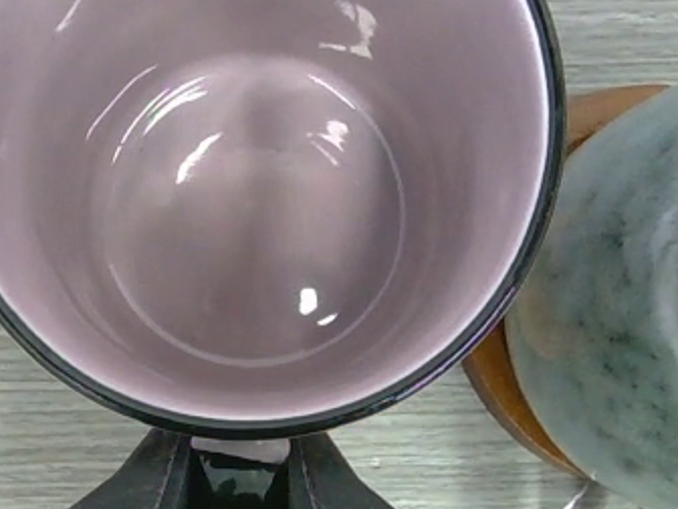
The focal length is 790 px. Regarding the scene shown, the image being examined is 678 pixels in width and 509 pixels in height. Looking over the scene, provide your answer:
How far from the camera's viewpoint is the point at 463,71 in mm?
130

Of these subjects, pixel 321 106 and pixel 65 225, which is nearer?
pixel 65 225

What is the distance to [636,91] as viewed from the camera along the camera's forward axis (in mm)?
224

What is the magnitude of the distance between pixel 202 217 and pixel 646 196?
79 millimetres

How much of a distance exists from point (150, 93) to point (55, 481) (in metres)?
0.112

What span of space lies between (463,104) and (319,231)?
0.036 metres

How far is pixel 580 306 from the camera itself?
15.2cm

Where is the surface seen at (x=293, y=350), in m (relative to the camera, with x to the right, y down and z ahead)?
(-0.009, 0.018, 0.148)

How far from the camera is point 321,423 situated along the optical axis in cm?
10.4

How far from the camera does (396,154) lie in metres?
0.151

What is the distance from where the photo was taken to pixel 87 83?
133 mm

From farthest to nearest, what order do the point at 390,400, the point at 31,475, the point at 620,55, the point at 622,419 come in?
the point at 620,55 → the point at 31,475 → the point at 622,419 → the point at 390,400

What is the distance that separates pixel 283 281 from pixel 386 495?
8.7 cm

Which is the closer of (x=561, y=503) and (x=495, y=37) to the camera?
(x=495, y=37)

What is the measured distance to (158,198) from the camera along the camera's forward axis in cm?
15.0

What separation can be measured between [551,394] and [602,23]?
0.125m

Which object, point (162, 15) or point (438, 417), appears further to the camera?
point (438, 417)

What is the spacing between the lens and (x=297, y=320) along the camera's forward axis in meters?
0.150

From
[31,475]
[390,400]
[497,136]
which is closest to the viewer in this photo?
[390,400]

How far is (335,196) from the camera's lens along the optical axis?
15.3cm

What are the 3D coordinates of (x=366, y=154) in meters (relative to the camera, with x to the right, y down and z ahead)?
(0.005, -0.018, 0.153)

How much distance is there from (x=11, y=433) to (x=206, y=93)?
111mm

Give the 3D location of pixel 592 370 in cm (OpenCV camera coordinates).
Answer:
(4.7, 2.2, 15.1)
